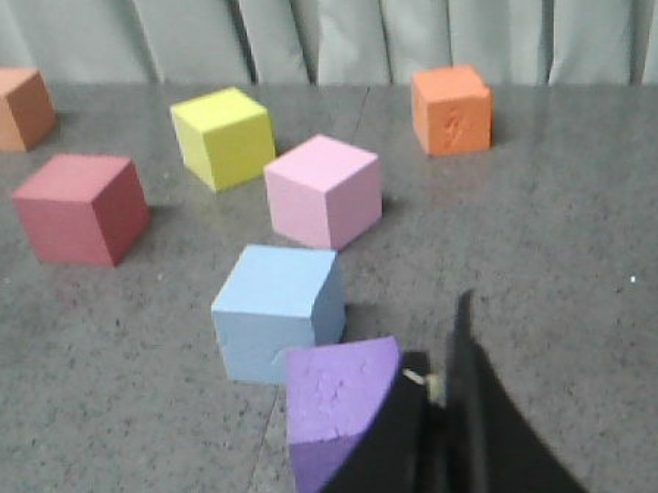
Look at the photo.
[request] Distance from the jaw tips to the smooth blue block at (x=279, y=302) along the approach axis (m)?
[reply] Close to 0.267 m.
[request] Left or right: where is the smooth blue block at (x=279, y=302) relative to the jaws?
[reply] Easy: left.
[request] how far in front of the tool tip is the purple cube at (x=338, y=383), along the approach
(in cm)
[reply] 21.0 cm ahead.
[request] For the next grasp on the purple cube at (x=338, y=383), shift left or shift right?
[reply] The answer is left.
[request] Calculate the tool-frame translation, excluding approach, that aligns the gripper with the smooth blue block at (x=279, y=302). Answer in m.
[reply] It's 0.090 m left and 0.125 m down.
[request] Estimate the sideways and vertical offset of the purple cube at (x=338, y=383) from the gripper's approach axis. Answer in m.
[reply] Move 0.050 m left and 0.139 m down.
